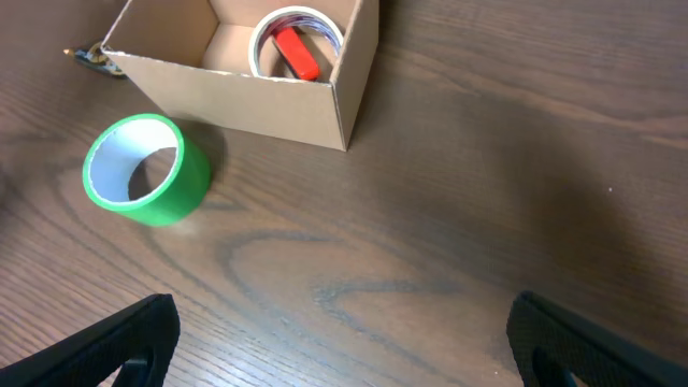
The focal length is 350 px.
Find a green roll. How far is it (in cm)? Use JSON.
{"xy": [144, 133], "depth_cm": 31.9}
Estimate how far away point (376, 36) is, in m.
0.340
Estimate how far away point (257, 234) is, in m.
0.304
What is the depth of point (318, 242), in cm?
29.7
